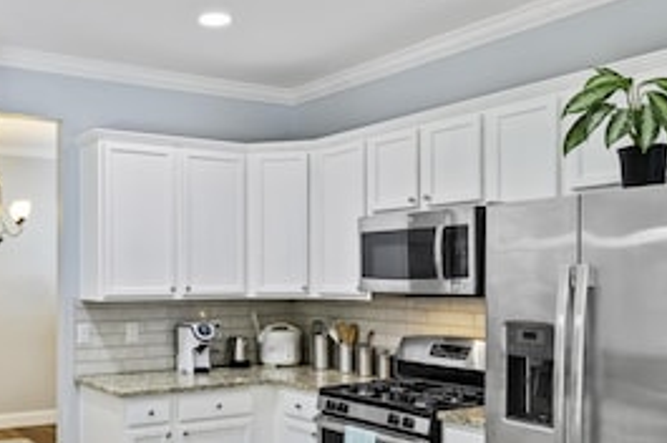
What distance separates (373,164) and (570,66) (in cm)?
103

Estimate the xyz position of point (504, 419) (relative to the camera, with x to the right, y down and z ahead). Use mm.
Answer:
(591, 716, 2930)

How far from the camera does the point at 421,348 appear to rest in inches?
165

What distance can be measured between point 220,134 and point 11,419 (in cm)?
413

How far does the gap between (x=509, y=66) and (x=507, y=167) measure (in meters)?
0.63

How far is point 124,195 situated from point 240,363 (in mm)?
1323

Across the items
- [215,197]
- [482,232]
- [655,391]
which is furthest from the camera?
[215,197]

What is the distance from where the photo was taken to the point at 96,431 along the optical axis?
4.05 m

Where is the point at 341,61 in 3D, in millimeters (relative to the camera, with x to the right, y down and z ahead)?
(9, -908, 4728)

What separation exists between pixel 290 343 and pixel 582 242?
2445 millimetres

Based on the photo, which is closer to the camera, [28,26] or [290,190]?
[28,26]

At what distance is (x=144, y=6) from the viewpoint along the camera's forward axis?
3609 mm

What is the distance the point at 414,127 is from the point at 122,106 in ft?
5.52

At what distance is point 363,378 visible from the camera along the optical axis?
174 inches

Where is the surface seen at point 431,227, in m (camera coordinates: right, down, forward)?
(0.43, 0.04, 3.80)

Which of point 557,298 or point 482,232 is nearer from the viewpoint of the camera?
point 557,298

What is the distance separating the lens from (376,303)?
4.63 metres

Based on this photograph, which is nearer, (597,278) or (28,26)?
(597,278)

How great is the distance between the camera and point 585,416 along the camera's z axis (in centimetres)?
264

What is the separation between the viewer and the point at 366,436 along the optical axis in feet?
11.8

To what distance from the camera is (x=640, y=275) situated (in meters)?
2.60

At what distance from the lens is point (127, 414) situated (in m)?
3.82

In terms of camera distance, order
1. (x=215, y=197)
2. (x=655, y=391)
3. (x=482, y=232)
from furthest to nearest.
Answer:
(x=215, y=197), (x=482, y=232), (x=655, y=391)
